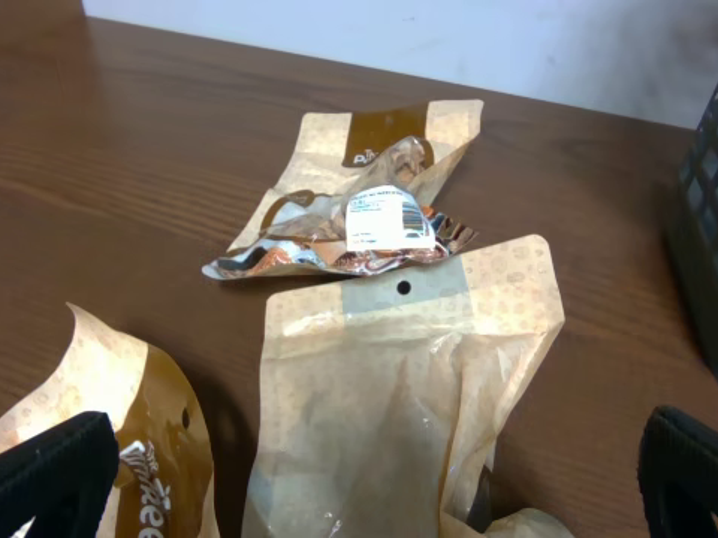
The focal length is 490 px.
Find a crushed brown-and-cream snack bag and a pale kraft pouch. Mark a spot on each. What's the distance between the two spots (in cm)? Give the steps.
Crushed brown-and-cream snack bag: at (118, 378), depth ≈ 20.6 cm
Pale kraft pouch: at (397, 371), depth ≈ 20.8 cm
Gap across the image ≈ 11.9 cm
Depth gap = 20.8 − 20.6 = 0.2 cm
Total distance = √(gap across the image² + depth gap²) = √(11.9² + 0.2²) = 11.9 cm
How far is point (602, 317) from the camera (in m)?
0.30
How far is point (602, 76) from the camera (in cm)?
50.9
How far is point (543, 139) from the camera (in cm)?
46.8
